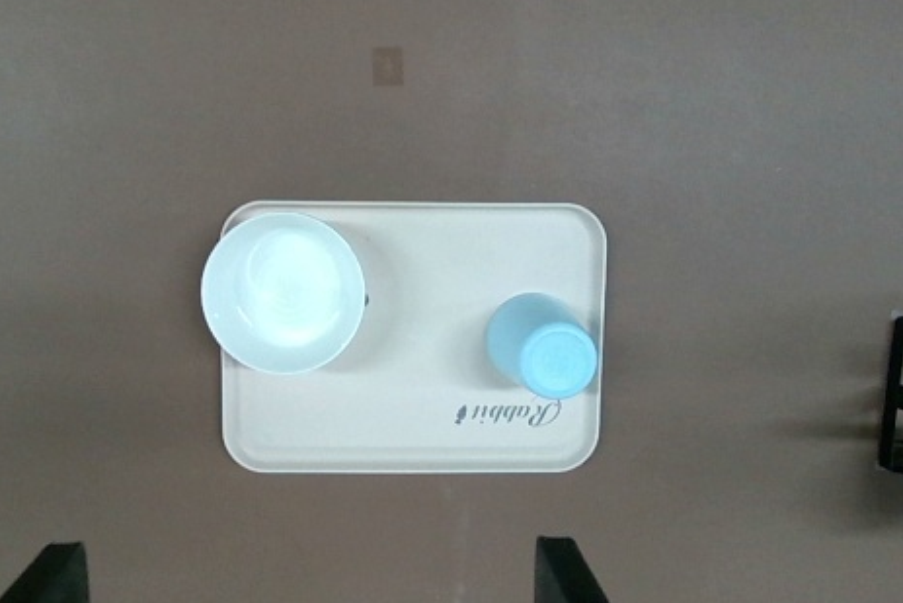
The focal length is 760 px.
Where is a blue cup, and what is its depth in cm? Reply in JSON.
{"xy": [543, 348], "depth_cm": 52.6}
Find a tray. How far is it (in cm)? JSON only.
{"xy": [406, 438], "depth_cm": 61.9}
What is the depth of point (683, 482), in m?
0.63
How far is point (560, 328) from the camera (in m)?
0.53
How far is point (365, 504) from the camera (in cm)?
62.5
